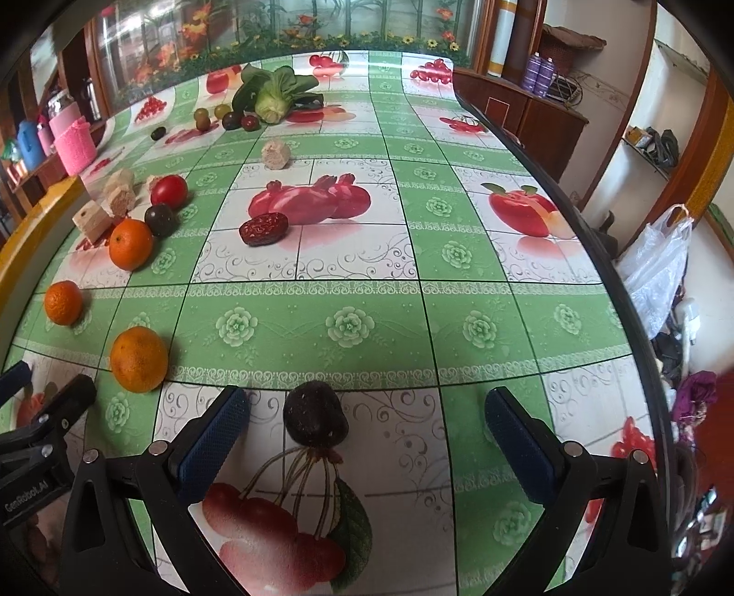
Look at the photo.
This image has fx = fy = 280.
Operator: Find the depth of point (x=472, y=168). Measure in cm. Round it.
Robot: ~23 cm
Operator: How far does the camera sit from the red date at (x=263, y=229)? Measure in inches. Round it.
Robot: ~6 in
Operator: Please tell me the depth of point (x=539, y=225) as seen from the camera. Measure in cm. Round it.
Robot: ~19 cm
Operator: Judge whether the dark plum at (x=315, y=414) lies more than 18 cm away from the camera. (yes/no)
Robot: no
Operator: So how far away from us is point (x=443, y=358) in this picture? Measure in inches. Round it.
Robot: ~5 in
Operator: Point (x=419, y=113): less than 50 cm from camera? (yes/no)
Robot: yes
